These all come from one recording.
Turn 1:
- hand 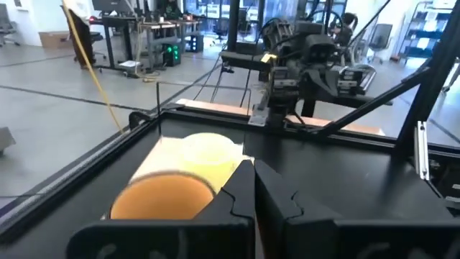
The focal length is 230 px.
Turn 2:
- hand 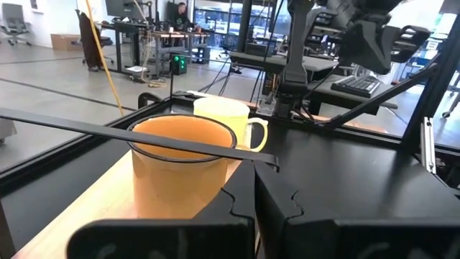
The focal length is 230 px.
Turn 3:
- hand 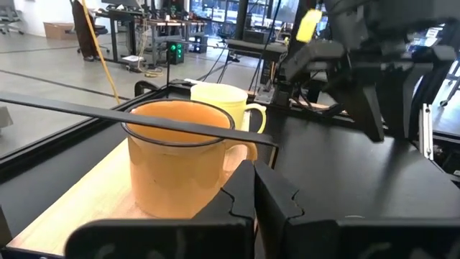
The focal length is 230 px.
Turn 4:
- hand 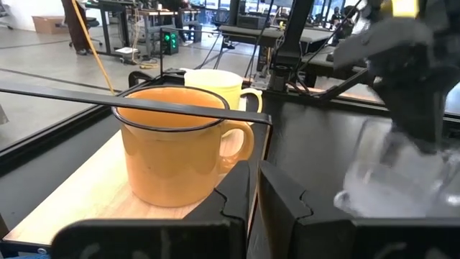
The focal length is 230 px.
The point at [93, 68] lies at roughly 3.71 m from the camera.
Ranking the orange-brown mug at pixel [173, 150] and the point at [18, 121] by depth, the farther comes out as the point at [18, 121].
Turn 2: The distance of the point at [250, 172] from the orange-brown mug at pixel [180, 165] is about 0.13 m.
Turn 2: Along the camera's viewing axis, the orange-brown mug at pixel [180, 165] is 0.20 m out.
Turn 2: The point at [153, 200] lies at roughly 0.23 m from the camera.
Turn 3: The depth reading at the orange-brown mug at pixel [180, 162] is 0.21 m.
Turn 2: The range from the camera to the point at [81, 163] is 0.41 m.
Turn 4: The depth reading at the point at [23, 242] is 0.20 m.
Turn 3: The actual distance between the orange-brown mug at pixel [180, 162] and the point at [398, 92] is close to 0.24 m.
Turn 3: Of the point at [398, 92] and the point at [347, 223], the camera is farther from the point at [398, 92].
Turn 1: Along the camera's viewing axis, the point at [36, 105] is 2.90 m out.
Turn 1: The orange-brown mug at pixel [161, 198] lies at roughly 0.27 m from the camera.
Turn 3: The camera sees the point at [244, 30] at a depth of 1.14 m.
